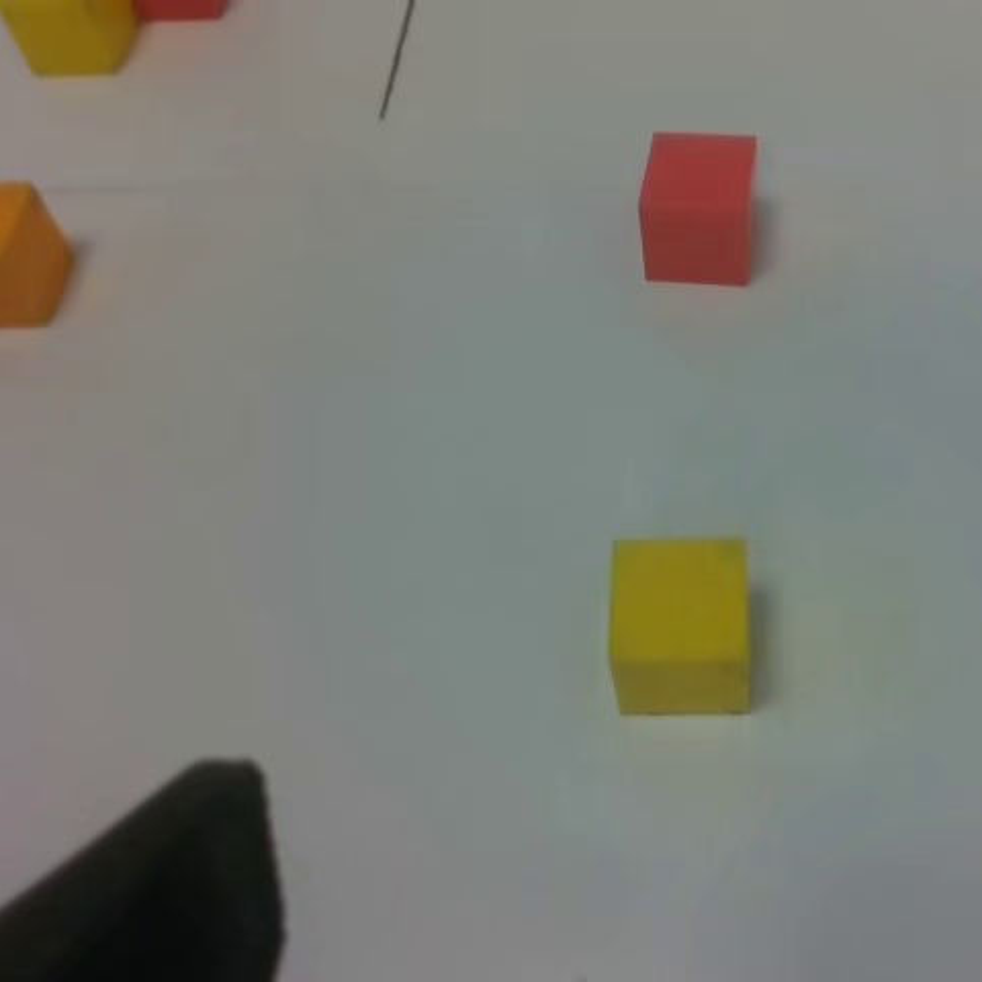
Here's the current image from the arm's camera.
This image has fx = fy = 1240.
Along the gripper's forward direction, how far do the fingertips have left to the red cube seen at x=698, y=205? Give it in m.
0.362 meters
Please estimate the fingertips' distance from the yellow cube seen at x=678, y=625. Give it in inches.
9.1 inches
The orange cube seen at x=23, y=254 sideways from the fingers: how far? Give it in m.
0.229 meters to the left
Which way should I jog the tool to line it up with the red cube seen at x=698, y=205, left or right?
Right
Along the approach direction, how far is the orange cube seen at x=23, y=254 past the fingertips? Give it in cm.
37.8 centimeters
